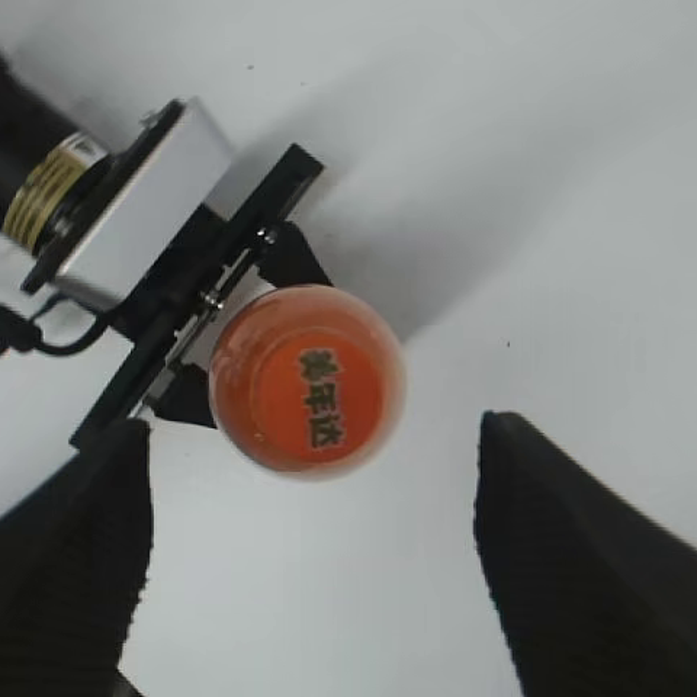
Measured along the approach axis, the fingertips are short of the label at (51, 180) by 181 mm.
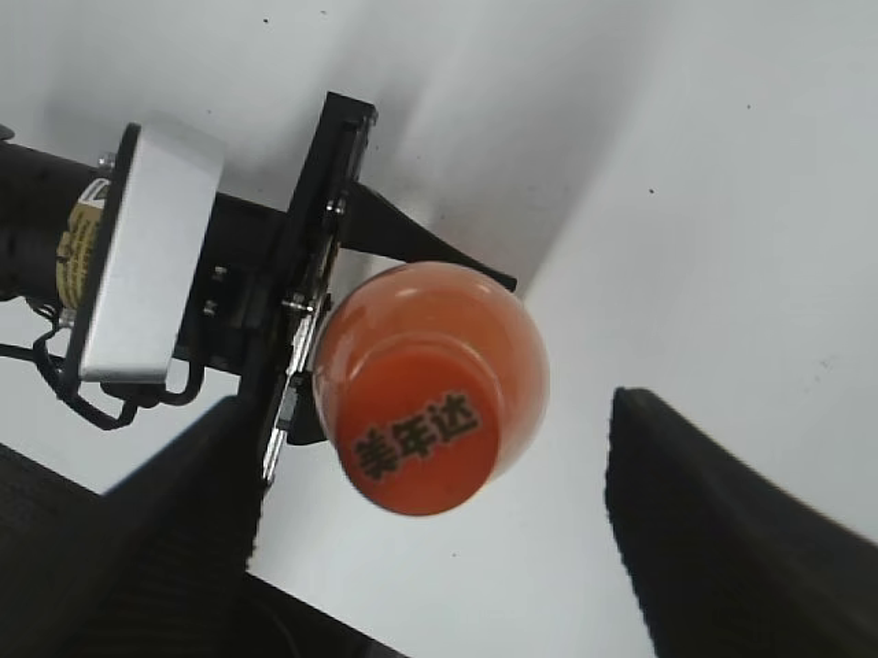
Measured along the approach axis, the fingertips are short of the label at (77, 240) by 130 mm.
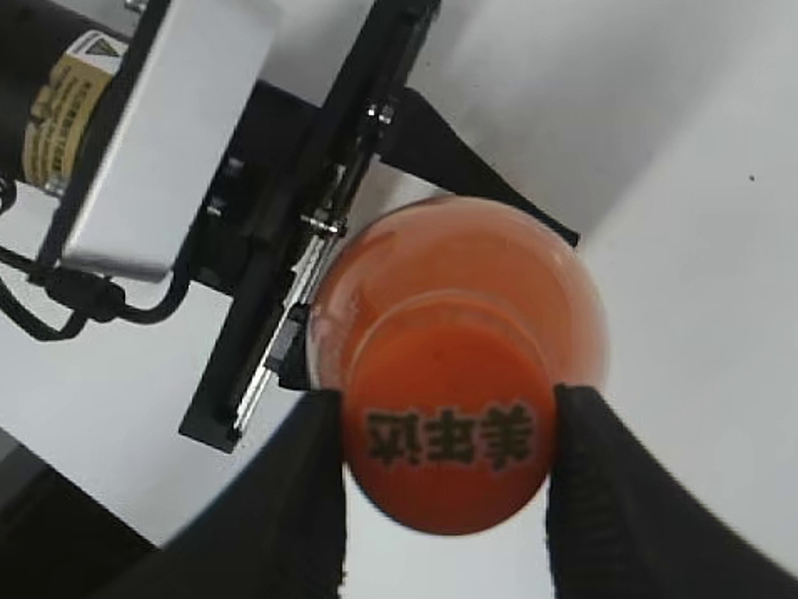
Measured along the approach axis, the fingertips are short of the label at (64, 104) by 134 mm.
